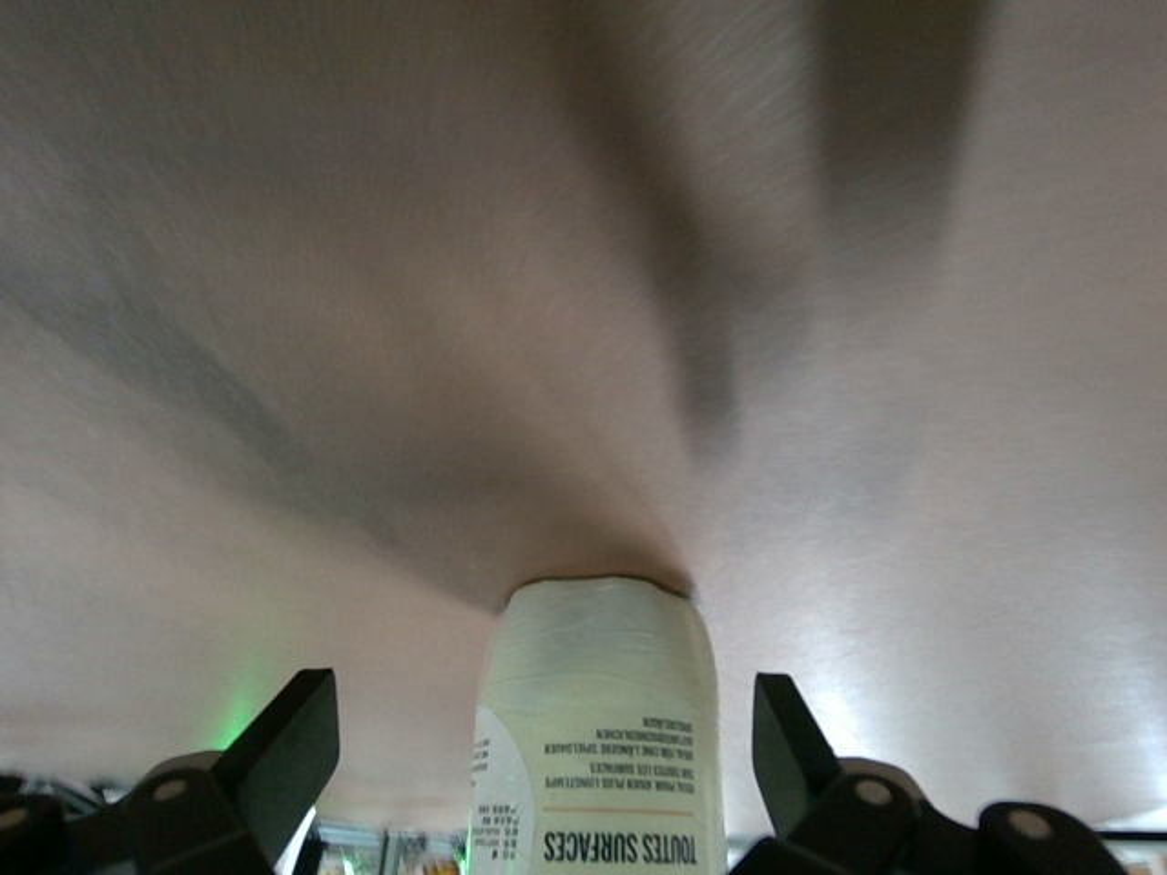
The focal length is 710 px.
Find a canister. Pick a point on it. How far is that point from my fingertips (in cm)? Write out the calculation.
Where the fingertips would meet: pixel (544, 712), depth ≈ 16.4 cm
Canister: pixel (597, 731), depth ≈ 19.0 cm
Ahead = object depth − fingertip depth = 19.0 − 16.4 = 2.6 cm
Right of the fingertips ≈ 1.2 cm
Down from the fingertips ≈ 1.5 cm
Distance = √(ahead² + right² + down²) = √(2.6² + 1.2² + 1.5²) = 3.2 cm
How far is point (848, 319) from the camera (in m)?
0.12
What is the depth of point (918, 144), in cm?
8.9
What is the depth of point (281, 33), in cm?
7.9
